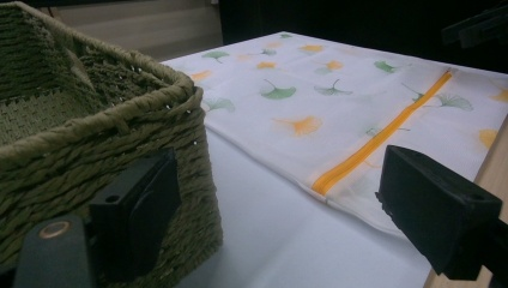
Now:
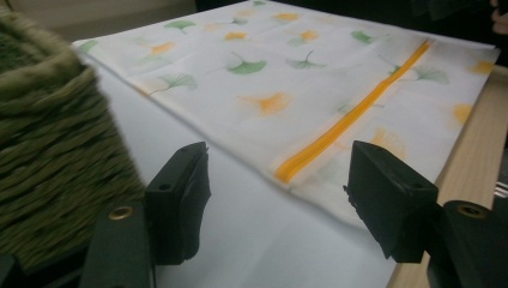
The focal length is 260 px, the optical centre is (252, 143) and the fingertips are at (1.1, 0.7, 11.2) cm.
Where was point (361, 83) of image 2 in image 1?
[386, 108]
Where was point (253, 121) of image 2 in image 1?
[288, 141]
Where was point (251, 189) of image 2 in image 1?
[290, 199]
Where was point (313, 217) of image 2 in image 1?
[349, 226]
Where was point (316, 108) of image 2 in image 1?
[346, 130]
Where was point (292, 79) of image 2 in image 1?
[322, 104]
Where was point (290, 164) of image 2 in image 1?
[325, 179]
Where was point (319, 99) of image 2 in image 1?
[347, 122]
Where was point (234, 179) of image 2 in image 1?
[274, 190]
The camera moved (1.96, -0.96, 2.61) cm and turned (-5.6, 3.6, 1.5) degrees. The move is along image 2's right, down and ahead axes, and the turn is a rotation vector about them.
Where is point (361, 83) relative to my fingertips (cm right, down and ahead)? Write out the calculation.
In image 1: (386, 108)
Lens distortion: small
Corrected for the turn = (386, 108) rotated by (5.6, -3.6, -1.5) degrees = (367, 80)
Shift in x = 367 - 361 = 6 px, too small to triangulate
Depth by eye: about 31.5 cm
Right of the camera = (x - centre x) * depth / focal length = (361 - 252) * 31.5 / 260 = 13.2 cm
Down from the camera = (y - centre y) * depth / focal length = (83 - 143) * 31.5 / 260 = -7.3 cm
From the fingertips = (right, down, depth) - fingertips = (13.2, -7.3, 31.5) - (1.1, 0.7, 11.2) = (12.1, -8.0, 20.3) cm
Is that point where the fingertips would close? no
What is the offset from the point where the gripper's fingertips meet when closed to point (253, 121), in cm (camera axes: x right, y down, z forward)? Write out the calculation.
In image 1: (288, 141)
Lens distortion: small
Corrected for the turn = (288, 141) rotated by (5.6, -3.6, -1.5) degrees = (271, 115)
Shift in x = 271 - 253 = 18 px
Pixels from centre = 271 - 252 = 19 px
Depth = (focal length * move right - pixels from centre * move ahead) / shift = (260 * 1.96 - 19 * 2.61) / 18 = (509.6 - 49.59) / 18 = 460.01 / 18 = 25.6 cm
Right of the camera = (x - centre x) * depth / focal length = (253 - 252) * 25.6 / 260 = 0.1 cm
Down from the camera = (y - centre y) * depth / focal length = (121 - 143) * 25.6 / 260 = -2.2 cm
From the fingertips = (right, down, depth) - fingertips = (0.1, -2.2, 25.6) - (1.1, 0.7, 11.2) = (-1.0, -2.9, 14.4) cm
Is that point where the fingertips would close? no
